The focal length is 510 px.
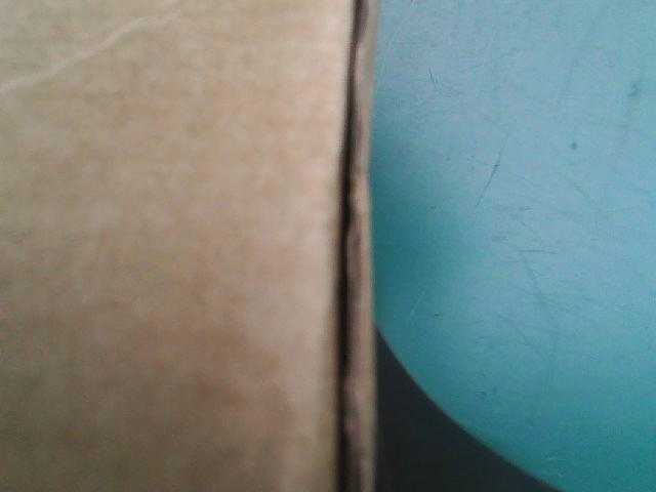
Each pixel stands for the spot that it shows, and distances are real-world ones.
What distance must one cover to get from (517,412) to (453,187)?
0.119 meters

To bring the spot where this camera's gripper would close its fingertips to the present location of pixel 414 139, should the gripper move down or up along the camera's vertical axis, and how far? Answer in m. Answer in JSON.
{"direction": "up", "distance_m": 0.074}

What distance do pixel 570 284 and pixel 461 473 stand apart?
214mm

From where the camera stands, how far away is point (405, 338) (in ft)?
0.863

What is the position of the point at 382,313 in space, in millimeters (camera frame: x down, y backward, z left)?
(47, -264, -29)

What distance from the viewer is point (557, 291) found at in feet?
0.823

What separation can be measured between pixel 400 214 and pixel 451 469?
201mm

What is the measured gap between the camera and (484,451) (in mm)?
69

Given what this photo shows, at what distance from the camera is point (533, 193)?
0.251 m

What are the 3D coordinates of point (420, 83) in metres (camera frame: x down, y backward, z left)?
(-0.069, -0.254, -0.047)

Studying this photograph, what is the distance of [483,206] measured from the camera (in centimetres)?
25.4

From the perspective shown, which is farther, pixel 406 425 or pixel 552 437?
pixel 552 437

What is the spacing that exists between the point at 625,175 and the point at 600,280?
0.169 ft

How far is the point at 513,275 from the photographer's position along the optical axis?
0.253 metres

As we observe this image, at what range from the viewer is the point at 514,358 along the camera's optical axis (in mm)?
256

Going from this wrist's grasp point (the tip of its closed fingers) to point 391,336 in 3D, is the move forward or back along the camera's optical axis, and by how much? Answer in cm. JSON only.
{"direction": "forward", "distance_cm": 14.1}

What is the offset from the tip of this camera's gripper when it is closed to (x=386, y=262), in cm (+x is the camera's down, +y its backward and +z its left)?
(-1.1, -14.0, -3.0)

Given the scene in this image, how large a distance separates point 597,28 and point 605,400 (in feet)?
0.591

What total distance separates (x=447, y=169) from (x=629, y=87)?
91mm

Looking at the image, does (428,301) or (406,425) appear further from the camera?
(428,301)

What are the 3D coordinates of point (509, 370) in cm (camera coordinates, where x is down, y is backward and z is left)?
(7.5, -25.7, -9.2)

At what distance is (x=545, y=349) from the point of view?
25.4 centimetres

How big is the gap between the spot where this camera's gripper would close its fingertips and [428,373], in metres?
0.156

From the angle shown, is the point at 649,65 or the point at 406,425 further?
the point at 649,65

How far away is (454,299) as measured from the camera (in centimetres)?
25.8
